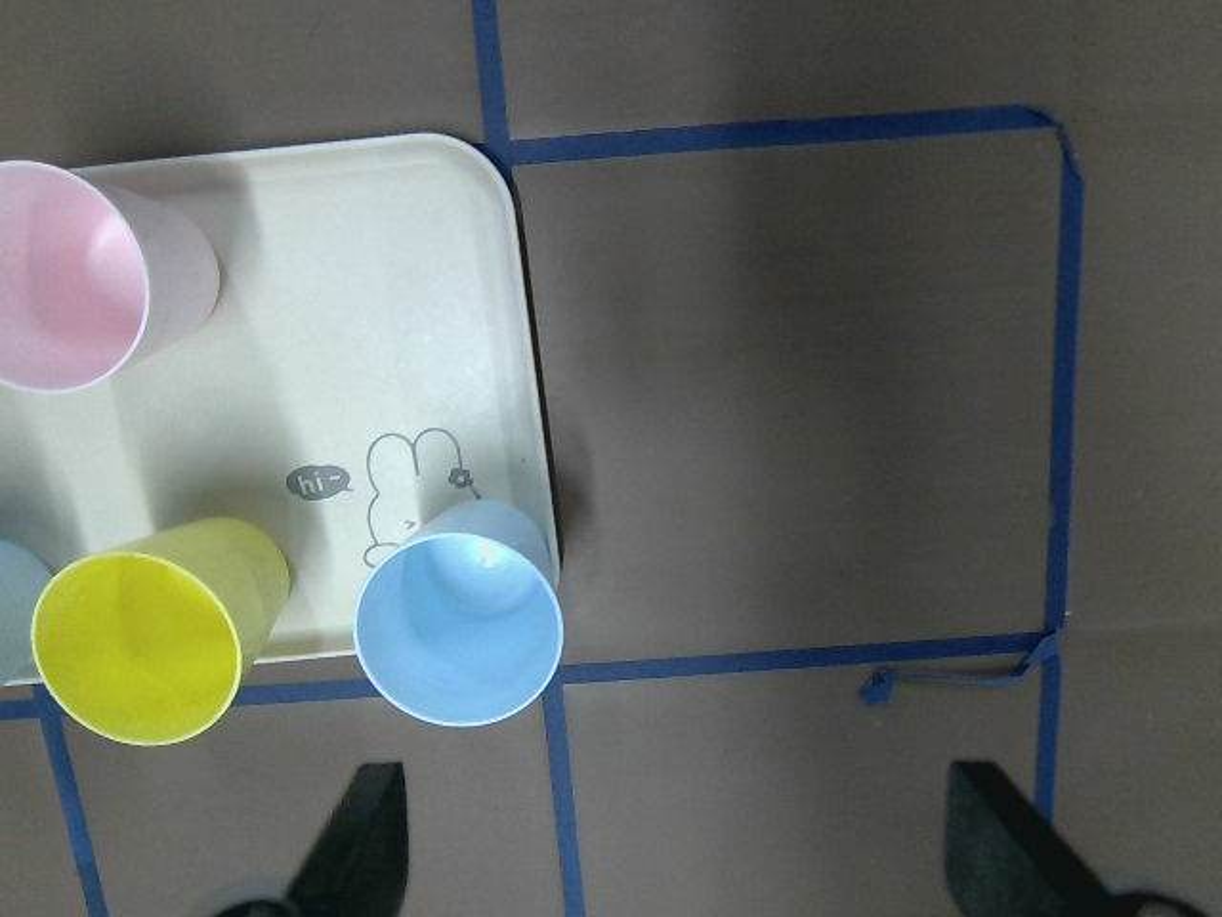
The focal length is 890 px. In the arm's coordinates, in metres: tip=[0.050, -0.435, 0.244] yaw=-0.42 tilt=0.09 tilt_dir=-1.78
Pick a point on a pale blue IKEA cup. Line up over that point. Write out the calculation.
Pale blue IKEA cup: at (23, 574)
Spot straight below the gripper: (636, 482)
Offset right in the image ≈ -0.267 m
Offset up in the image ≈ -0.028 m
Image right, in the arm's axes = (cos(yaw), sin(yaw)) = (cos(-0.42), sin(-0.42)) = (0.913, -0.408)
Image up, in the arm's axes = (-sin(yaw), cos(yaw)) = (0.408, 0.913)
Move = offset right · image right + offset up · image up = -0.267 · (0.913, -0.408) + (-0.028) · (0.408, 0.913) = (-0.255, 0.083) m
New position = tip + move = (0.050, -0.435) + (-0.255, 0.083) = (-0.205, -0.352) m
Distance to move = √((-0.255)² + 0.083²) = 0.268 m
Lined up already (within 0.02 m)? 0.268 ≥ 0.02, so no
